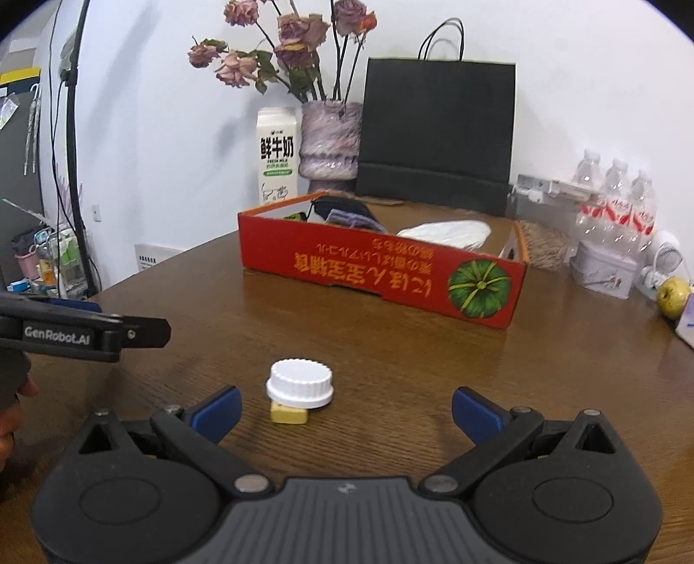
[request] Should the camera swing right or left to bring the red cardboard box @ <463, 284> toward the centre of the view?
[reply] right
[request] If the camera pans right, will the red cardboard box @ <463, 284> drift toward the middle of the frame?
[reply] yes
